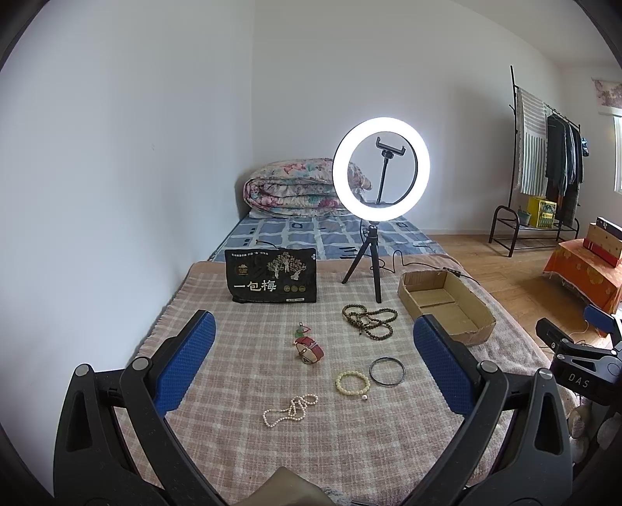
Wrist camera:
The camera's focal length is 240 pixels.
the plaid blanket seen at (240, 389) or the tripod seen at (375, 260) in front = The plaid blanket
the black snack bag seen at (272, 276) real-world length = 236mm
the red watch seen at (308, 348) camera distance = 416mm
depth to the black snack bag seen at (272, 276) = 610mm
